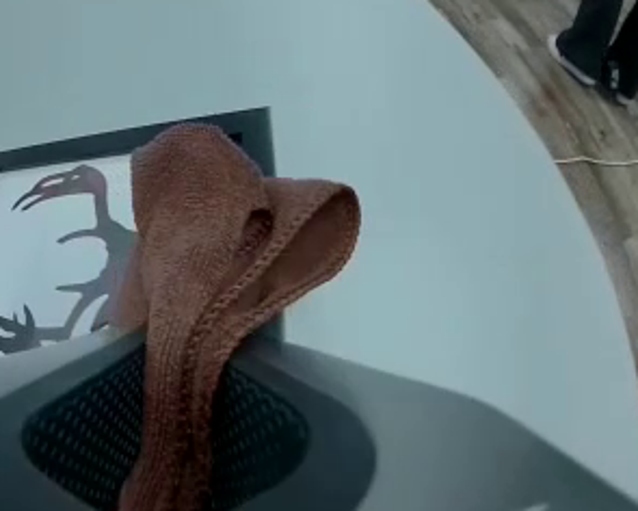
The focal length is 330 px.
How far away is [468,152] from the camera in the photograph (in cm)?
16.2

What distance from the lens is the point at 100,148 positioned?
14.8 cm

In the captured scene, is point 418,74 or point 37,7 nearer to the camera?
point 418,74

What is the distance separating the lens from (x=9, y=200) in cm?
13.5

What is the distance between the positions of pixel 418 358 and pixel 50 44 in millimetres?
355

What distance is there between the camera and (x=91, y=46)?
0.589 feet

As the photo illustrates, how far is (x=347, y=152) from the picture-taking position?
0.521 ft

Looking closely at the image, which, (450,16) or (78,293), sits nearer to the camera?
(78,293)

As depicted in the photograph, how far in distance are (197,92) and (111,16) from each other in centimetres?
15.1

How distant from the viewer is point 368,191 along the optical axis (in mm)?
154

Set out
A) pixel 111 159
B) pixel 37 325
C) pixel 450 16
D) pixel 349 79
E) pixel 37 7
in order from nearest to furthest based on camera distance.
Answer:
pixel 37 325
pixel 111 159
pixel 349 79
pixel 37 7
pixel 450 16

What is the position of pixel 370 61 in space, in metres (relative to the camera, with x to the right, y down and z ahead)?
(0.037, -0.108, 0.176)

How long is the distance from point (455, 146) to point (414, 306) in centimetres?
7.9

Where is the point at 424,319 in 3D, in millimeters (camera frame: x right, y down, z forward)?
(42, 26, 141)

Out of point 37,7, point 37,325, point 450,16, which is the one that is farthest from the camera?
point 450,16

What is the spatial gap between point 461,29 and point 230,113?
141.2 centimetres

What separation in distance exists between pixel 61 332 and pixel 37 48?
0.27 meters

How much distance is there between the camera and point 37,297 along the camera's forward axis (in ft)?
0.40

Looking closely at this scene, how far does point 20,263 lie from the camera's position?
126 millimetres

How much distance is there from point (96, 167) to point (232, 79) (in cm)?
9.7

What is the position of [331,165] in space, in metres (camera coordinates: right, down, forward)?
(0.007, -0.042, 0.157)

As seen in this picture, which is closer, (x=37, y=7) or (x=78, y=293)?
(x=78, y=293)

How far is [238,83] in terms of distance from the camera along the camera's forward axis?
0.17 m
